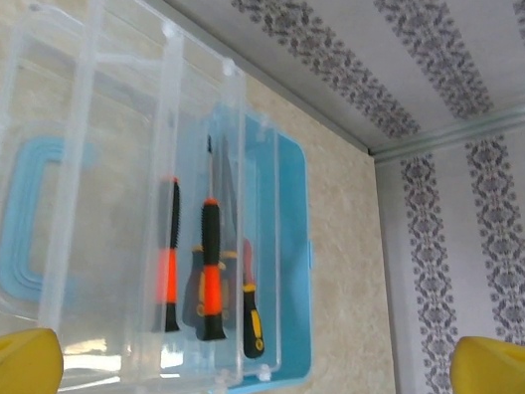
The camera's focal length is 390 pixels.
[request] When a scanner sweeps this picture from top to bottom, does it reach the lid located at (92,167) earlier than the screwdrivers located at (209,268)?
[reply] Yes.
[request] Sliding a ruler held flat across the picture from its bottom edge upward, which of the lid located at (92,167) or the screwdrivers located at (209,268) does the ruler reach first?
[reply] The screwdrivers.
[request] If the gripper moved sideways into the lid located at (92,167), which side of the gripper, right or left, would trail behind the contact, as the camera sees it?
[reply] Right.
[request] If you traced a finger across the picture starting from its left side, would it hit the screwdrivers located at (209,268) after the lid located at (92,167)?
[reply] Yes.
